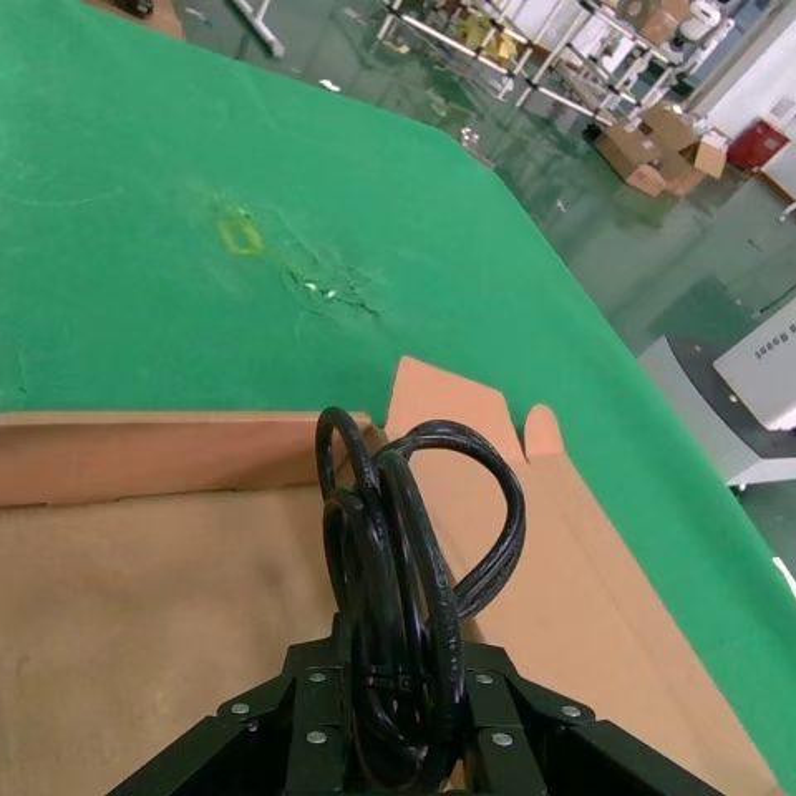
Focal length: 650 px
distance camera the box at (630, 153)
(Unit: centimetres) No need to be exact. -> 431 centimetres, roughly.
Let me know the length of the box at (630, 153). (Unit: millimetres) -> Roughly 554 millimetres at its longest.
